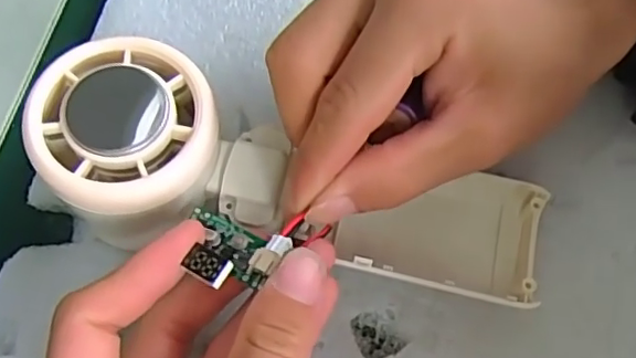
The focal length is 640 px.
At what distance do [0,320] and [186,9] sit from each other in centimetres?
13.9

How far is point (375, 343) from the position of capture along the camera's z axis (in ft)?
0.753

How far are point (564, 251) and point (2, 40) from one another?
24.3cm

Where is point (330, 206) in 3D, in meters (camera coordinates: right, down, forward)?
(0.004, 0.008, 0.189)

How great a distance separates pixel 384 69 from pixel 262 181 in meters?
0.058

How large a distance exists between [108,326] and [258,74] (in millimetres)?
123

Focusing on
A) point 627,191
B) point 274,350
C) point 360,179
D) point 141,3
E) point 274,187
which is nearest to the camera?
point 274,350

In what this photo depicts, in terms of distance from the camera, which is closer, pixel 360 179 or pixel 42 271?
pixel 360 179

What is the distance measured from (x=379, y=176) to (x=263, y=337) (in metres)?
0.056

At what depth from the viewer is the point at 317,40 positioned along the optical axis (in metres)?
0.178

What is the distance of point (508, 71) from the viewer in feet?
0.594

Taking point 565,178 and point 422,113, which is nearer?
point 422,113

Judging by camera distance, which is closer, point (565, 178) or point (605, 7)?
point (605, 7)

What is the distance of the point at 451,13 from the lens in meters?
0.170

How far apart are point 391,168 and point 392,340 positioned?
7.5 cm

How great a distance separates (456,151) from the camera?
18.4cm

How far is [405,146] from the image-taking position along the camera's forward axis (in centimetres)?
18.5

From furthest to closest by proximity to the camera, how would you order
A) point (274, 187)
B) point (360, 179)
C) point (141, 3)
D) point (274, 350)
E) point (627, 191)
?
1. point (141, 3)
2. point (627, 191)
3. point (274, 187)
4. point (360, 179)
5. point (274, 350)

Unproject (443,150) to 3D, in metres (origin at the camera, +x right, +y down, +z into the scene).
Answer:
(0.036, -0.008, 0.184)

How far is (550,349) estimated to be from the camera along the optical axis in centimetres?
21.9

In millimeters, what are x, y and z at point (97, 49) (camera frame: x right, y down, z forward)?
(-68, -40, 197)

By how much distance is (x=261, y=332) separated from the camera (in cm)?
16.5

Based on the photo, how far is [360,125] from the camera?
0.177 meters
